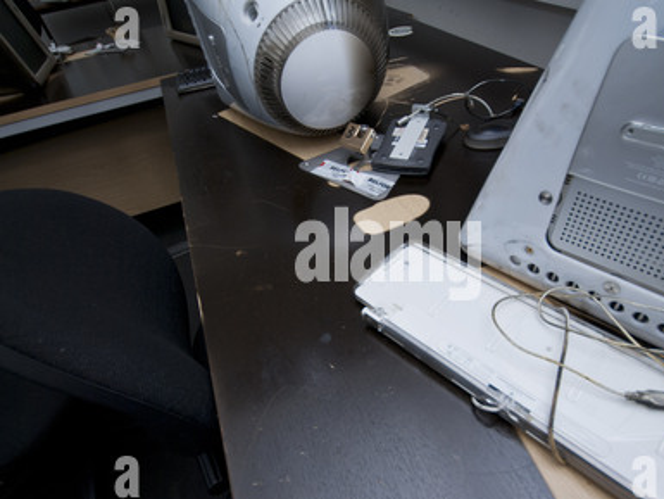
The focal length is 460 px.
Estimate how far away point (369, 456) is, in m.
0.370
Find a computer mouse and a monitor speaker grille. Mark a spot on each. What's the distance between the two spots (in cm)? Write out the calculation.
Computer mouse: at (490, 135), depth ≈ 68.0 cm
Monitor speaker grille: at (652, 244), depth ≈ 40.5 cm
Gap in the image plane ≈ 19.6 cm
Depth gap = 68.0 - 40.5 = 27.5 cm
Total distance = sqrt(gap in the image plane^2 + depth gap^2) = sqrt(19.6^2 + 27.5^2) = 33.8 cm
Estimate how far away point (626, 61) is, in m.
0.365
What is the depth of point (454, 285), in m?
0.469
